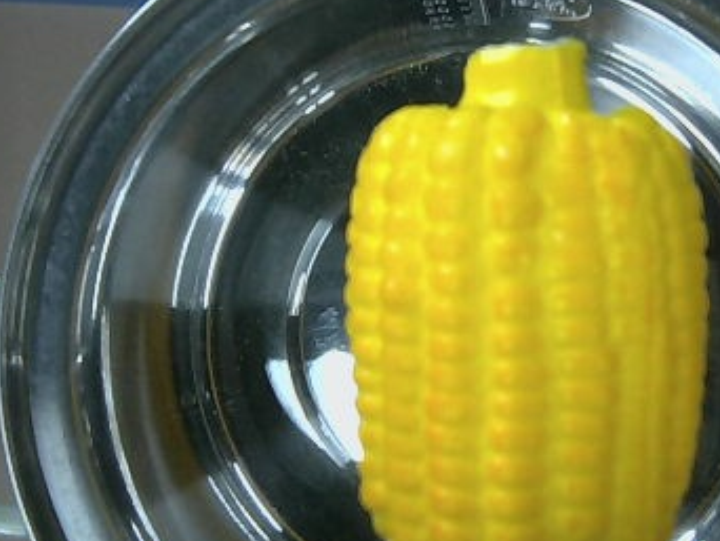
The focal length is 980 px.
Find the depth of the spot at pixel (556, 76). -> 13.6 centimeters
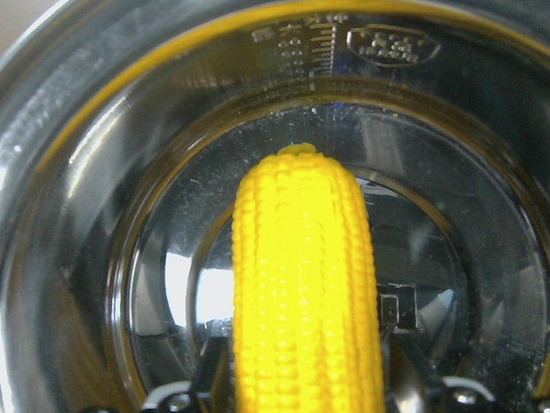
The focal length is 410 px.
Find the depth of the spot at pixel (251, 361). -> 13.6 centimeters
